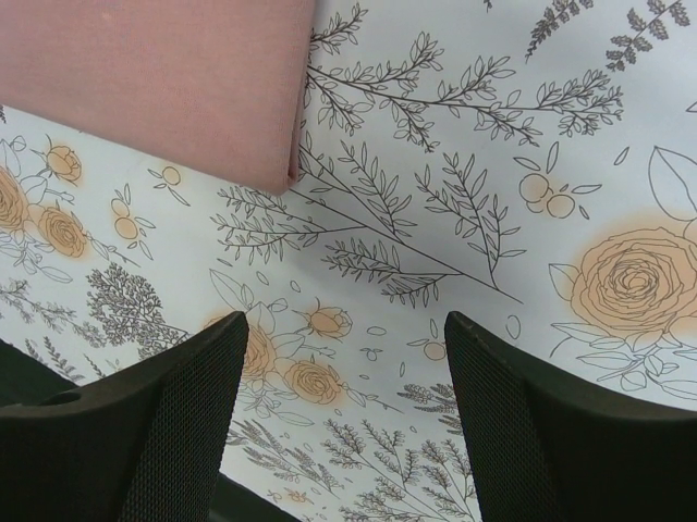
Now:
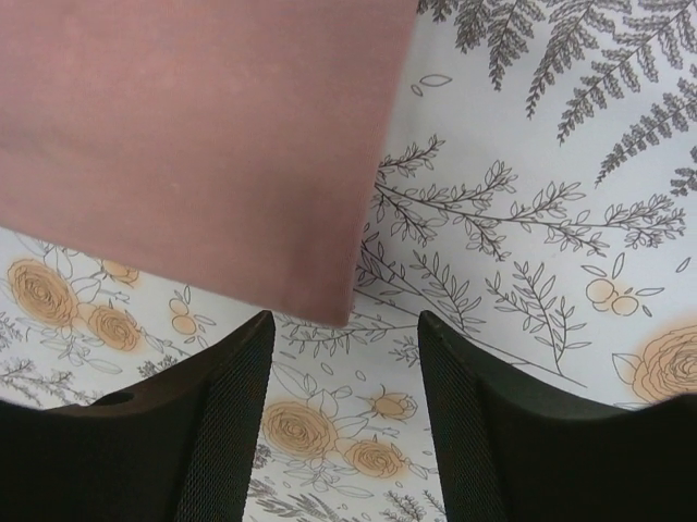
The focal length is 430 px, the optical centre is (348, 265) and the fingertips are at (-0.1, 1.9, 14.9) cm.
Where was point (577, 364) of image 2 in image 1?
[513, 276]
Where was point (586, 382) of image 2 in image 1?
[522, 297]
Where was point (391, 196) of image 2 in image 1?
[316, 77]
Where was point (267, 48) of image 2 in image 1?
out of view
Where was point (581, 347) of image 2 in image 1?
[515, 255]
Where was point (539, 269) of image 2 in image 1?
[470, 161]
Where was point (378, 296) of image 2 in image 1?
[308, 194]
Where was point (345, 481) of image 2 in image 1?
[286, 406]
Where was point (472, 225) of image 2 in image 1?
[398, 110]
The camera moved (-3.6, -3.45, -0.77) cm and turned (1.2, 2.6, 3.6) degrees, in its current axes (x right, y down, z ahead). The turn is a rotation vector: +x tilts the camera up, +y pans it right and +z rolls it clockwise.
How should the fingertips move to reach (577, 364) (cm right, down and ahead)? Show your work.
Match in image 1: (513, 276)
Lens distortion: small
Corrected for the turn = (513, 276) rotated by (-1.2, -2.6, -3.6) degrees = (492, 275)
Shift in y = 275 − 364 = -89 px
Pixels from centre = 275 − 265 = 10 px
Depth = (focal length × move down − pixels from centre × move ahead) / shift = (430 × (-3.45) − 10 × (-0.77)) / (-89) = (-1483.5 − (-7.7)) / (-89) = -1475.8 / (-89) = 16.6 cm
Right of the camera ≈ 9.0 cm
Down from the camera ≈ 3.9 cm
Offset = (right, down, depth) − fingertips = (9.0, 3.9, 16.6) − (-0.1, 1.9, 14.9) = (9.1, 2.0, 1.7) cm
Between the fingers? no
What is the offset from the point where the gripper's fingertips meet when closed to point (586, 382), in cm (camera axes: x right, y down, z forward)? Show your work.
Match in image 1: (522, 297)
Lens distortion: small
Corrected for the turn = (522, 297) rotated by (-1.2, -2.6, -3.6) degrees = (502, 295)
Shift in y = 295 − 382 = -87 px
Pixels from centre = 295 − 265 = 30 px
Depth = (focal length × move down − pixels from centre × move ahead) / shift = (430 × (-3.45) − 30 × (-0.77)) / (-87) = (-1483.5 − (-23.1)) / (-87) = -1460.4 / (-87) = 16.8 cm
Right of the camera = (x − centre x) × depth / focal length = (586 − 348) × 16.8 / 430 = 9.3 cm
Down from the camera = (y − centre y) × depth / focal length = (382 − 265) × 16.8 / 430 = 4.6 cm
Offset = (right, down, depth) − fingertips = (9.3, 4.6, 16.8) − (-0.1, 1.9, 14.9) = (9.4, 2.7, 1.9) cm
Between the fingers? no
